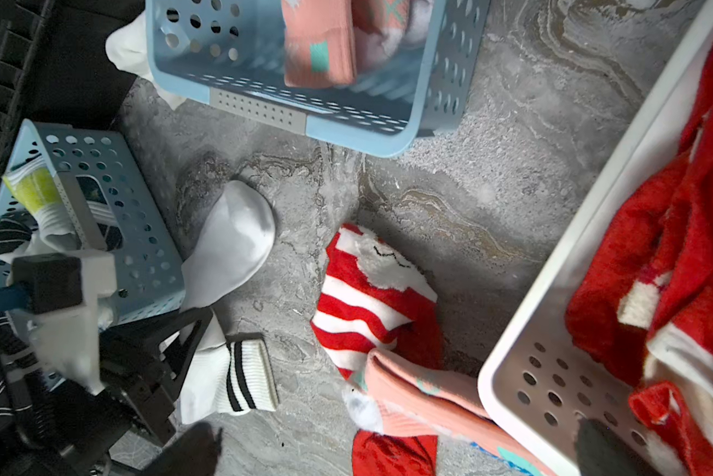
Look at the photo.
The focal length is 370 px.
How far forward must the end effector still travel before its fingertips draw level with the red striped sock near x=375, y=299, in mm? Return JSON.

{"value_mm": 144}

How far left or right of the fingertips is the red striped sock near x=375, y=299, in mm? Return JSON. Use signs: + is right.

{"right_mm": -20}

Sideways move to line up with the pink sock near x=421, y=401, please. Report lengths in mm. Return JSON. Use signs: + is right.

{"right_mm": 9}

How far forward along the gripper's axis does the pink sock near x=421, y=401 sit relative to the gripper's fingertips, in mm? Return JSON.

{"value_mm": 77}

